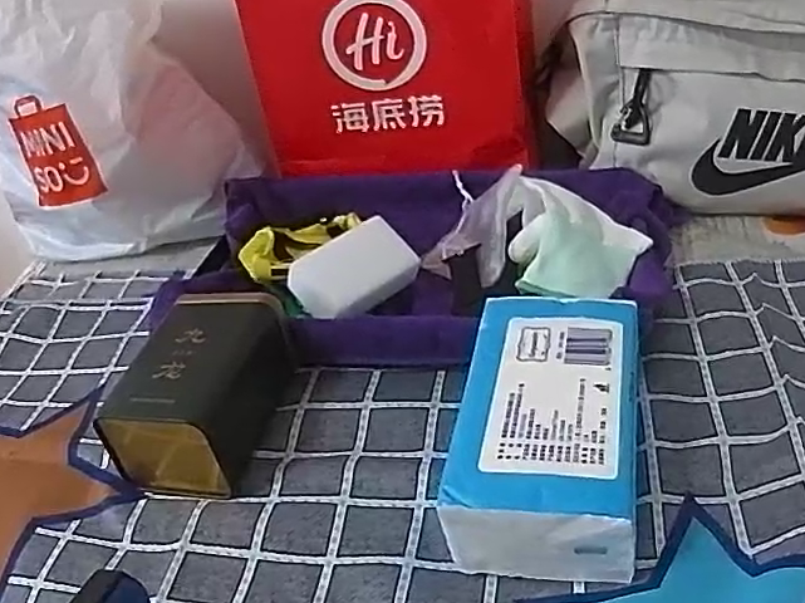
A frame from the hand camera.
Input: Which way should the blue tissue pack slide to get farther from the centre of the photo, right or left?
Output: right
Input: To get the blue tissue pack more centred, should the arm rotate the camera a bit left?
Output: no
